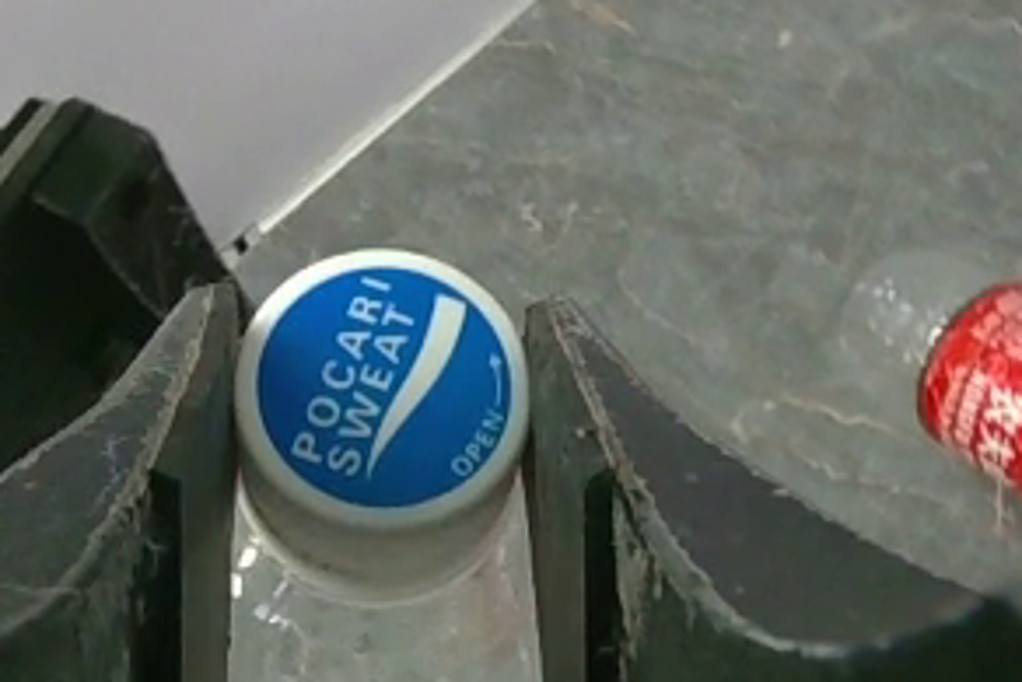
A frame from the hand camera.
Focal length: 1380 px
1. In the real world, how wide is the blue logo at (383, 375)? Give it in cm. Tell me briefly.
Around 2.4 cm, I'd say.
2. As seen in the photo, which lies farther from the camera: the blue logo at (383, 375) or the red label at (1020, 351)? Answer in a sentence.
The red label is the more distant one.
